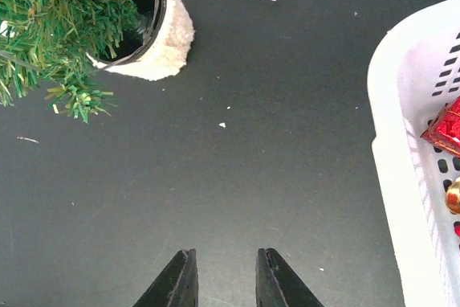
Coming at the red present at x=451, y=131 from the side nearest the gripper: is that from the right or left in the image?
Answer:
left
To push the red present at x=451, y=131 away from the gripper, which side of it should your hand go on, left or right, as seen from the camera?
Answer:
left
